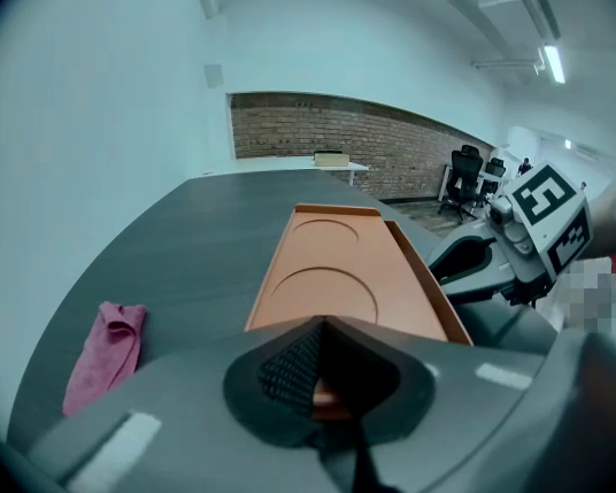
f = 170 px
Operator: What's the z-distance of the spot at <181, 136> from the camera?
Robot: About 72.4 cm from the camera.
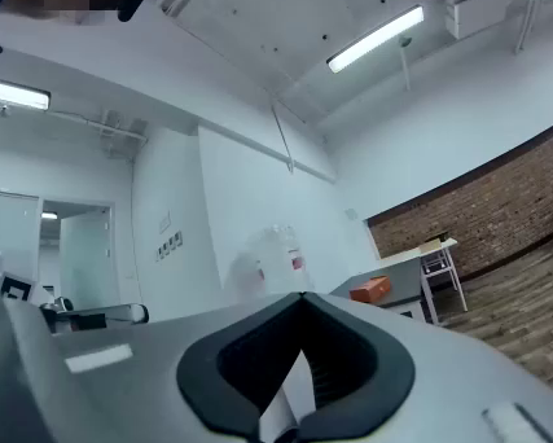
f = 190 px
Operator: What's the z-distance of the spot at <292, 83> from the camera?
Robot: About 194.5 cm from the camera.
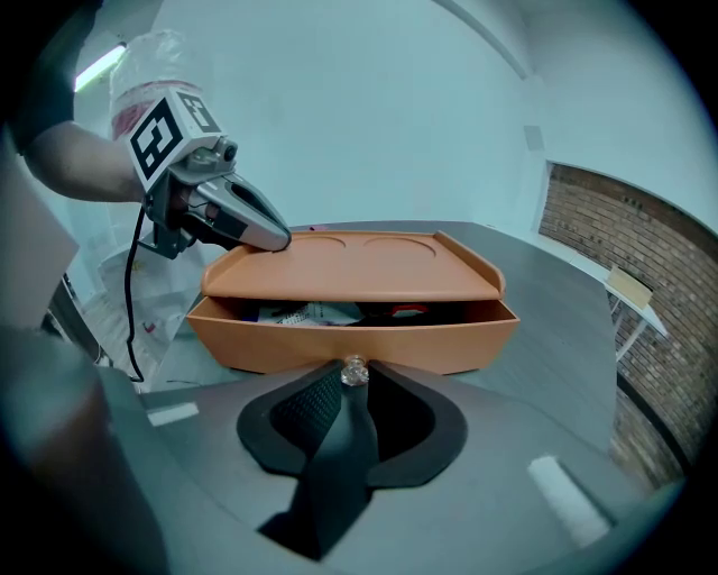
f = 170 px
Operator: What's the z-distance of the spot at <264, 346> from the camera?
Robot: About 10.5 cm from the camera.
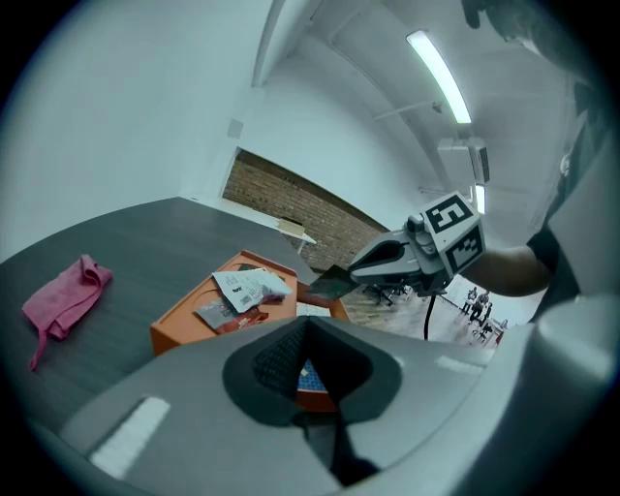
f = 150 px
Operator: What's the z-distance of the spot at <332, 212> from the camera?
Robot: About 232.0 cm from the camera.
